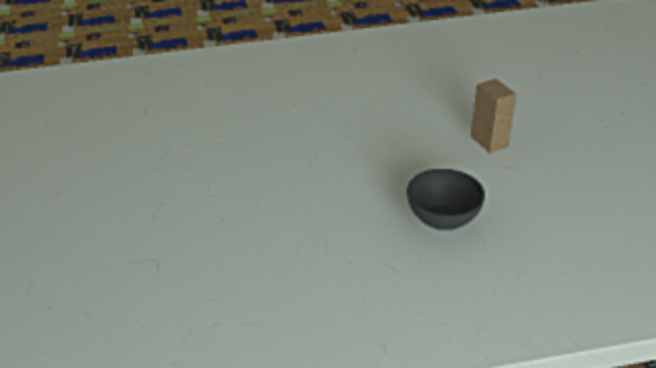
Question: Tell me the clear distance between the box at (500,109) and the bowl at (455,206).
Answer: 9 cm

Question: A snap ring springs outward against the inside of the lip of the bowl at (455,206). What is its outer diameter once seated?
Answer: 8 cm

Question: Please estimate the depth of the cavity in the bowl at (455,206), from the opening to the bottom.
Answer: 3 cm

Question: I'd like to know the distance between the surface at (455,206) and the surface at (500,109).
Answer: 13 cm

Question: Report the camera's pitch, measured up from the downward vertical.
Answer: 52 deg

